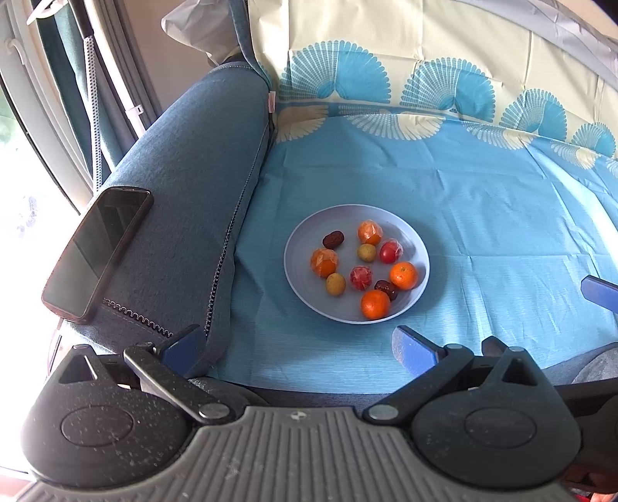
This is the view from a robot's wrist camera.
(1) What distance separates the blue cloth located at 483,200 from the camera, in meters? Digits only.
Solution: 0.459
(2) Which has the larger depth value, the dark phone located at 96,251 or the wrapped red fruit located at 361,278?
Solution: wrapped red fruit
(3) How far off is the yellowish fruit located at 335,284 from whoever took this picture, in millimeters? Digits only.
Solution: 361
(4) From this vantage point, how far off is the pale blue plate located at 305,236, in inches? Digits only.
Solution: 16.4
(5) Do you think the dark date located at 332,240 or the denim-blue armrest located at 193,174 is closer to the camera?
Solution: denim-blue armrest
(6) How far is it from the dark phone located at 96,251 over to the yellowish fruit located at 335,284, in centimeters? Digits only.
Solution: 28.2
